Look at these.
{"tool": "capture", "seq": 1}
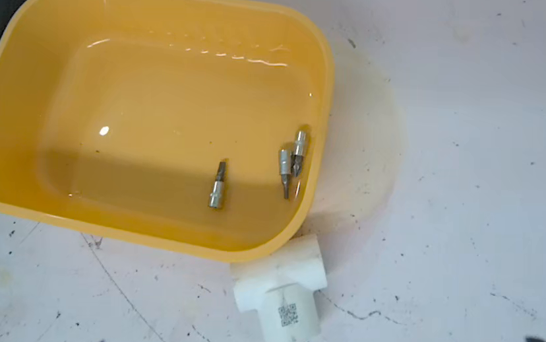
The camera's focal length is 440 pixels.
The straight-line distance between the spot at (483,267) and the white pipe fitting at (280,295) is 144 millimeters.
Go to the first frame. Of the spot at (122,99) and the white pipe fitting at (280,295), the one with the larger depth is the spot at (122,99).
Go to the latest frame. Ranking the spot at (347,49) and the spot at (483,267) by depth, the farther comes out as the spot at (347,49).
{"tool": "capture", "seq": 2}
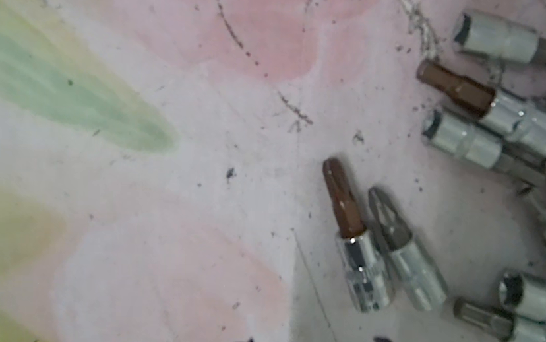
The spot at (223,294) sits 131 millimeters from the camera.
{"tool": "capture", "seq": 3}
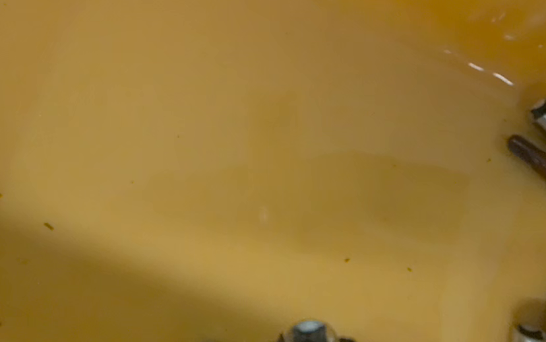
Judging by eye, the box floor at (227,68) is 135 millimeters from the camera.
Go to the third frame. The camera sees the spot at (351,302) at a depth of 144 millimeters.
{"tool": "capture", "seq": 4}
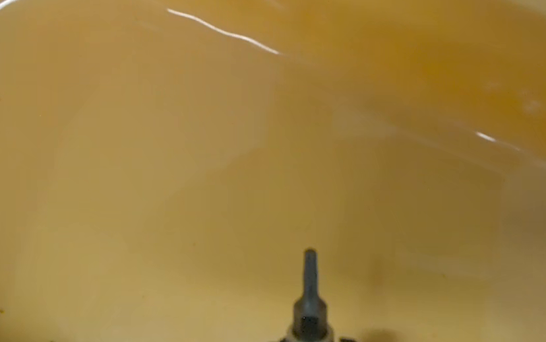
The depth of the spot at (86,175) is 123 millimeters.
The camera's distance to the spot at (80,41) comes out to 116 millimeters.
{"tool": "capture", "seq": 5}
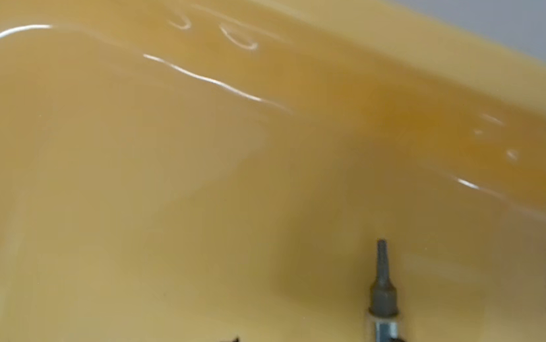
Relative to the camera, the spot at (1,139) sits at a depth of 117 millimeters.
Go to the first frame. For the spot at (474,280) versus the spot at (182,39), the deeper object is the spot at (182,39).
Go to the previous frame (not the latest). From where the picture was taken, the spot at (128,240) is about 125 millimeters away.
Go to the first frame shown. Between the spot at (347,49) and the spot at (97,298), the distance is 261 millimeters.
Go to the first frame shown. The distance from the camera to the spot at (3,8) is 341 millimeters.
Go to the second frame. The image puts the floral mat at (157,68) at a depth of 115 millimeters.
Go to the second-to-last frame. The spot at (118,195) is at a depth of 123 millimeters.
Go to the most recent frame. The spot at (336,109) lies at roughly 107 millimeters from the camera.
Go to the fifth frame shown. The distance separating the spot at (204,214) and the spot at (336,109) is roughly 42 millimeters.
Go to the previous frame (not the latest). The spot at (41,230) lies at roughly 126 millimeters from the camera.
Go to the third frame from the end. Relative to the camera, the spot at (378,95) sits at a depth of 135 millimeters.
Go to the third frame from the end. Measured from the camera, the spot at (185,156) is 139 millimeters away.
